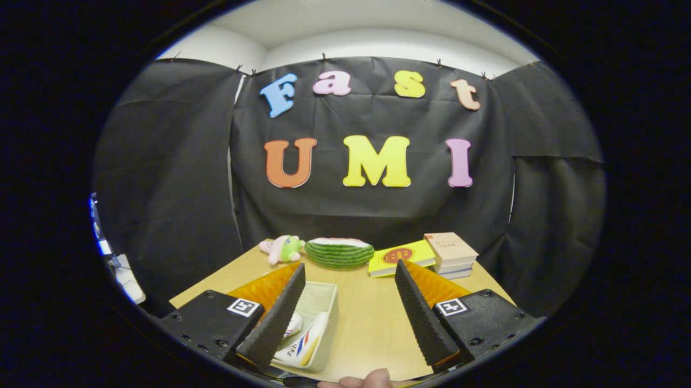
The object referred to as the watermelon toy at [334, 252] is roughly 27.4 cm long.
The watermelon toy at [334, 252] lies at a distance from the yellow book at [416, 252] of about 32.1 cm.
